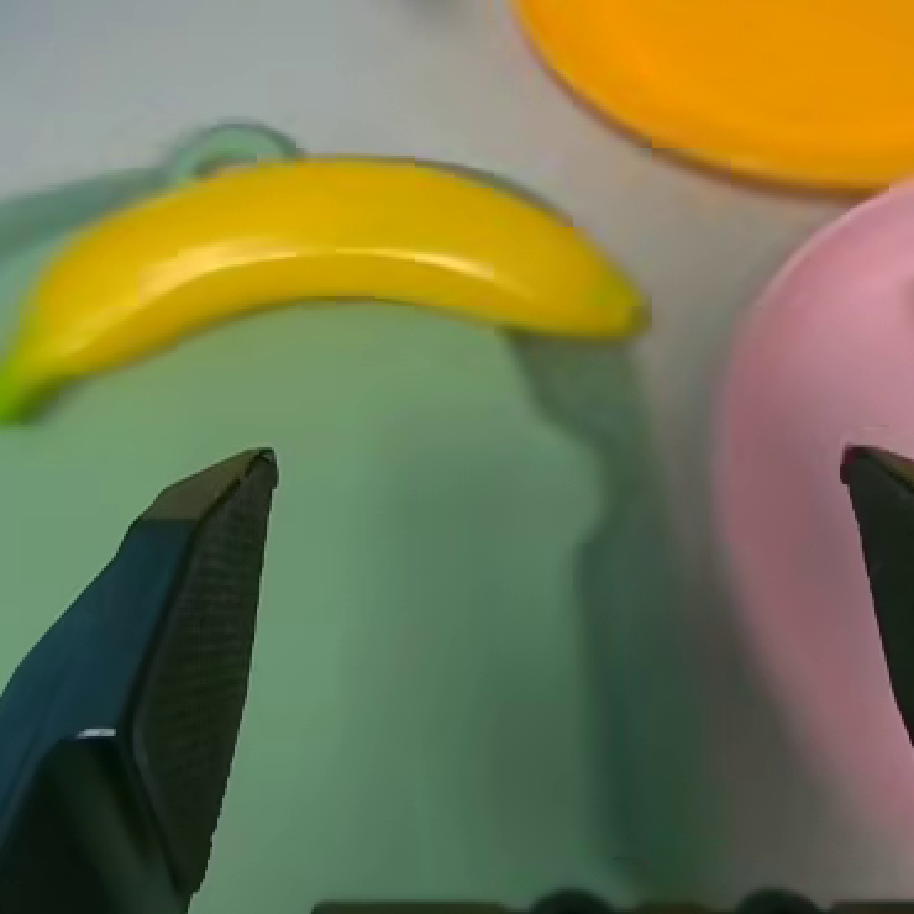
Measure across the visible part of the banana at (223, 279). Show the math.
True span ≈ 13.6 cm
Edges: (25, 307), (575, 231)
Span in pixels = √((575 − 25)² + (307 − 231)²) = 555 px
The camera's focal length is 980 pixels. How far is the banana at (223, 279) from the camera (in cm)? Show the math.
Depth = focal length × true span / span in pixels = 980 × 13.6 / 555 = 24.0 cm
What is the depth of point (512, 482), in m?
0.225
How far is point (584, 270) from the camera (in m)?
0.235
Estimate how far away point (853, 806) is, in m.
0.188
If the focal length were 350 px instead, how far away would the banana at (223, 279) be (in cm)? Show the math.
Depth = focal length × true span / span in pixels = 350 × 13.6 / 555 = 8.6 cm
